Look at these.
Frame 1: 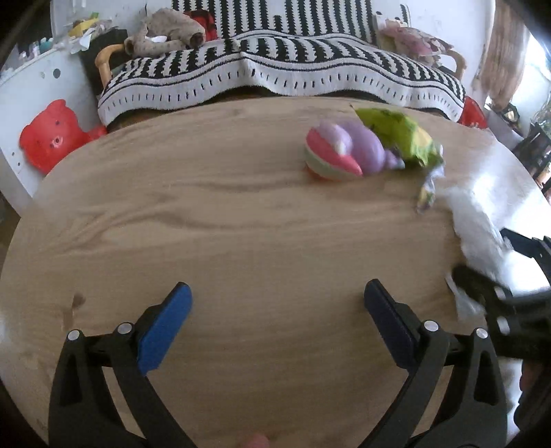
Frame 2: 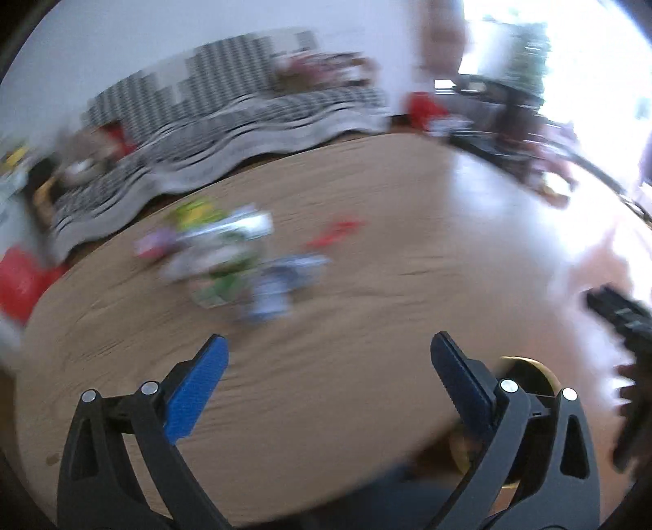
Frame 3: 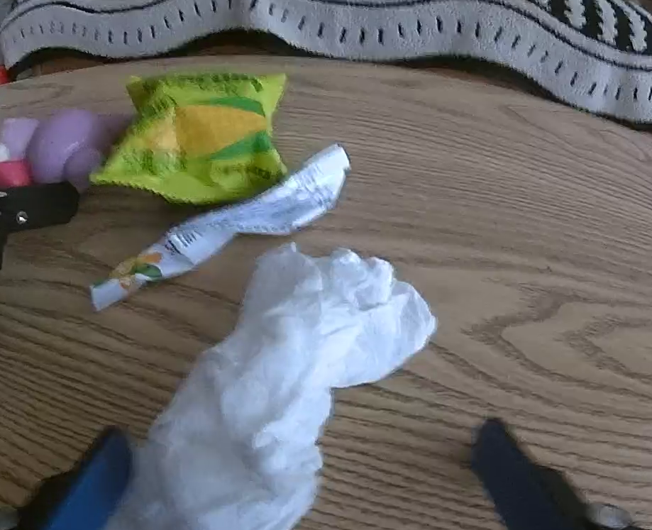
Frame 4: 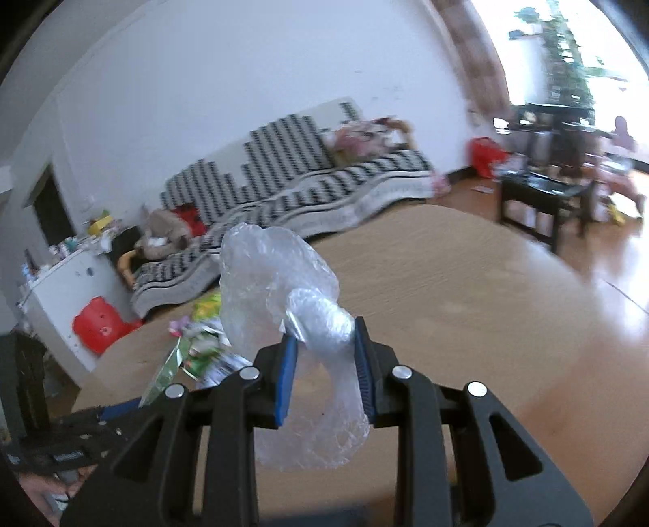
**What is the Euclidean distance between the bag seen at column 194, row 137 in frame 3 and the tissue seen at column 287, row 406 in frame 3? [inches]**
About 4.3 inches

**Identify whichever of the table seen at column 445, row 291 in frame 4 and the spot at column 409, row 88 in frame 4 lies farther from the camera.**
The spot at column 409, row 88 in frame 4

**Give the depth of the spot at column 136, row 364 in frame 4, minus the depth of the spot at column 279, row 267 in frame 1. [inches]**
12.3 inches

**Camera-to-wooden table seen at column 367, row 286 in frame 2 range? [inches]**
About 10.4 inches

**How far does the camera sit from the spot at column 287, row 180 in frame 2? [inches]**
About 17.5 inches

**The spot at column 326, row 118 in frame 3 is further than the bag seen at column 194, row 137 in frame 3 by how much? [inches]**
About 3.1 inches

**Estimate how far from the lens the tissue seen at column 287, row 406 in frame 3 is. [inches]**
About 3.6 inches

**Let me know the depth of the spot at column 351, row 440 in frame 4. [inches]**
About 4.1 inches

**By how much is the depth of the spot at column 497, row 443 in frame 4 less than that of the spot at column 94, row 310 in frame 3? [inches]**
3.9 inches

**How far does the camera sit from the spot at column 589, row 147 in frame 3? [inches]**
About 9.2 inches

